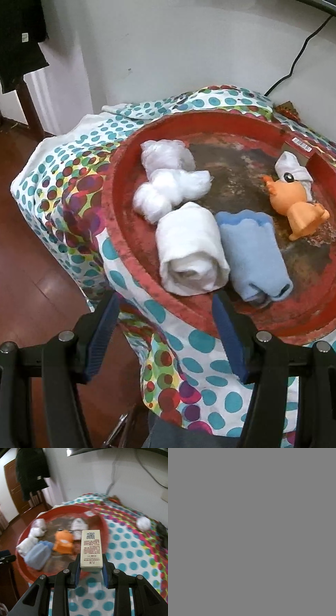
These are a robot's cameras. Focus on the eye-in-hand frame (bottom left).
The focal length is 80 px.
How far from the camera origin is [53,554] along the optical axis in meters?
0.214

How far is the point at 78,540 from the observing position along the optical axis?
0.783ft

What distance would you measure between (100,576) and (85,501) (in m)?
0.344

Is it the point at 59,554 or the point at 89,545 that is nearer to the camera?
the point at 89,545

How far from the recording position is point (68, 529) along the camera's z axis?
0.279 meters

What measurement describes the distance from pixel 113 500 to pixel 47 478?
126.0cm

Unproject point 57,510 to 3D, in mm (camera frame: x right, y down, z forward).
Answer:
(-124, -99, 347)

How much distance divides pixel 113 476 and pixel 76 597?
0.493 meters

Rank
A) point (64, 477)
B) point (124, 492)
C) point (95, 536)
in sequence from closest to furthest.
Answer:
1. point (95, 536)
2. point (124, 492)
3. point (64, 477)

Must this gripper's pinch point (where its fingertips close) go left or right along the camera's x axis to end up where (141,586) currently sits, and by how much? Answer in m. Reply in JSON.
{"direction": "right", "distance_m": 0.036}

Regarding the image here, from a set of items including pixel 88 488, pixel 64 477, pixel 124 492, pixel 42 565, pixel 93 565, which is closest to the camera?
pixel 93 565

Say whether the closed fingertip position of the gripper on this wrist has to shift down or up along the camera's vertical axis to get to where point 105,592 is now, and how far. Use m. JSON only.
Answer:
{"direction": "down", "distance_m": 0.086}

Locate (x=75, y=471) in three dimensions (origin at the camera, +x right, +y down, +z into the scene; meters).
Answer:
(-0.080, -0.478, 0.499)

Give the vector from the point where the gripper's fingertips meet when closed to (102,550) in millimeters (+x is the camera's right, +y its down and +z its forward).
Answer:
(26, -2, 37)

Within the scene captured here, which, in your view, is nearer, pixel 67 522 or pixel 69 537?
pixel 69 537

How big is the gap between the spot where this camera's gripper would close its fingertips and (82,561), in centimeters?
3.3

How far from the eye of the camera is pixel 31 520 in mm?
1598

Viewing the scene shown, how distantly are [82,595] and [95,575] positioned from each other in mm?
58

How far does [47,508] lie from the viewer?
109.0cm

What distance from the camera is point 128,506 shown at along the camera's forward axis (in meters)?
0.348

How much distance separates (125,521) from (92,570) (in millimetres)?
244

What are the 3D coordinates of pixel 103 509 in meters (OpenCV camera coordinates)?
(0.088, -0.100, 0.341)

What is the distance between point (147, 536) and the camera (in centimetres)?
20.9

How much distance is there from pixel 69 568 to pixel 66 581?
1.9 centimetres

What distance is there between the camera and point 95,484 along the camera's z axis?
1.455 feet

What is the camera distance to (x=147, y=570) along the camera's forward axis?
0.453 feet

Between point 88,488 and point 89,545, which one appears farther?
point 88,488
